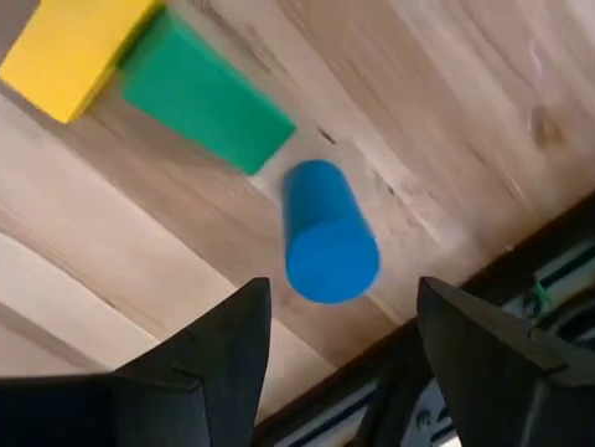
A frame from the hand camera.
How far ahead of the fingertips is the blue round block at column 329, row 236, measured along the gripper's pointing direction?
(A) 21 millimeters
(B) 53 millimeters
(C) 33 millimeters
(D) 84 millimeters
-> A
